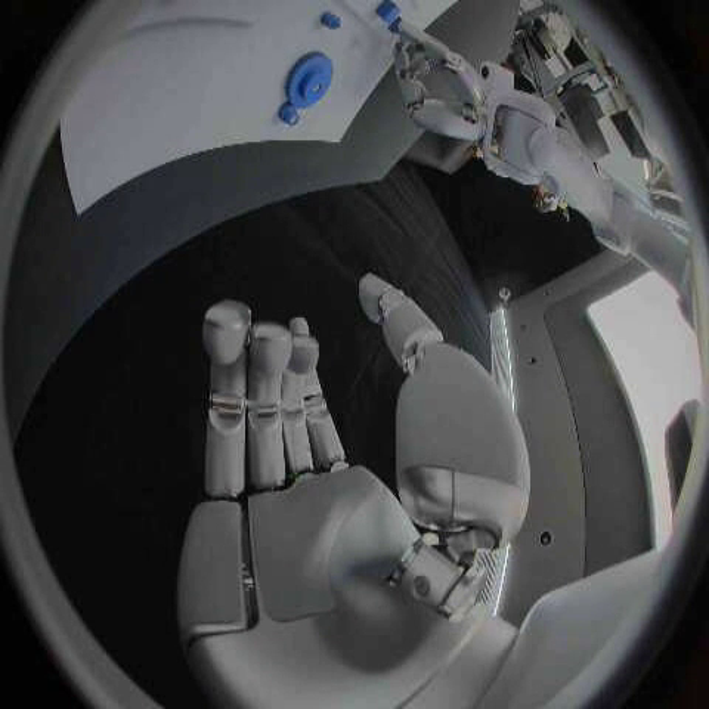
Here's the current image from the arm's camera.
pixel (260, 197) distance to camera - 27.8 centimeters
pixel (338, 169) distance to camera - 39.7 centimeters
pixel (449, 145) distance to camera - 91.5 centimeters
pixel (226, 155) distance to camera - 16.1 centimeters
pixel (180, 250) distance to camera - 20.5 centimeters
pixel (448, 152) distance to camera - 95.5 centimeters
